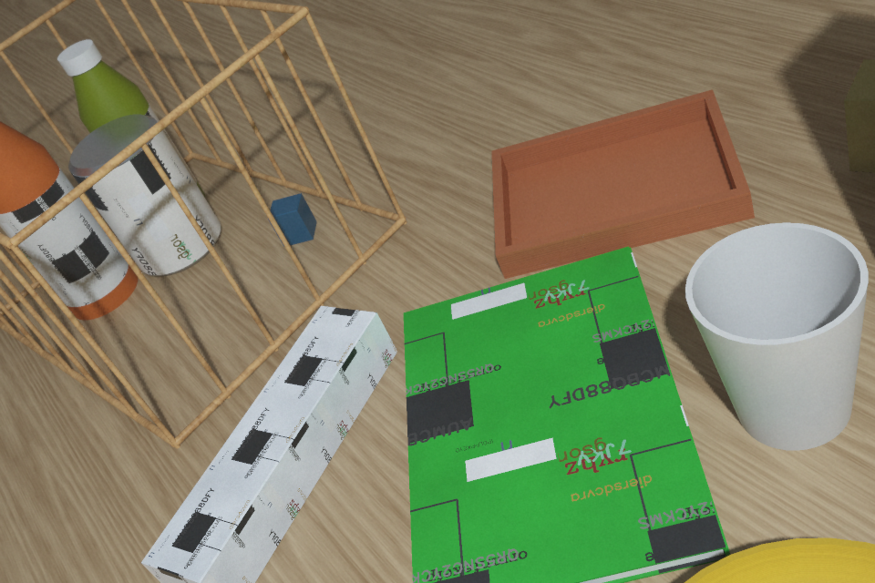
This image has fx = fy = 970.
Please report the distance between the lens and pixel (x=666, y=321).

The camera is 22 inches from pixel (x=666, y=321).

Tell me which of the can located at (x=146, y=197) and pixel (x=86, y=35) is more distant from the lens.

It would be pixel (x=86, y=35).

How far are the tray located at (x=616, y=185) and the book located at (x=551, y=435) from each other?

Close to 9 inches.

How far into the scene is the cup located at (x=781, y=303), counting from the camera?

The depth is 19 inches.

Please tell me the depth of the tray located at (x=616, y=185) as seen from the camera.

Somewhere near 26 inches.

